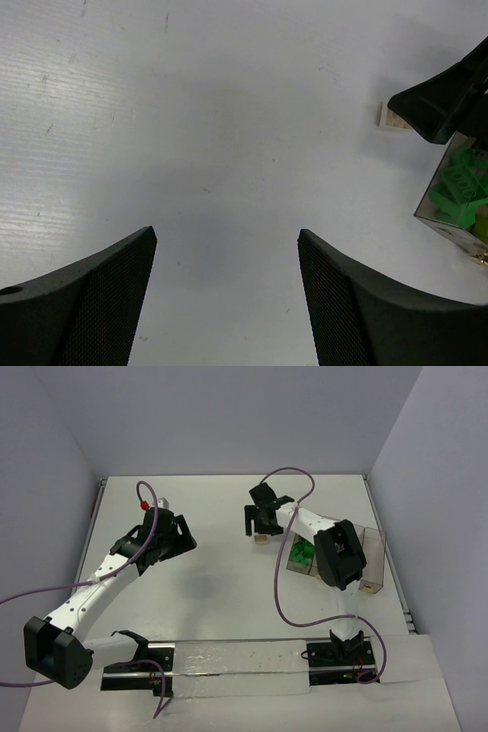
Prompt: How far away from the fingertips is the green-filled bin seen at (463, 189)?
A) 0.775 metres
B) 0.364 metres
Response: B)

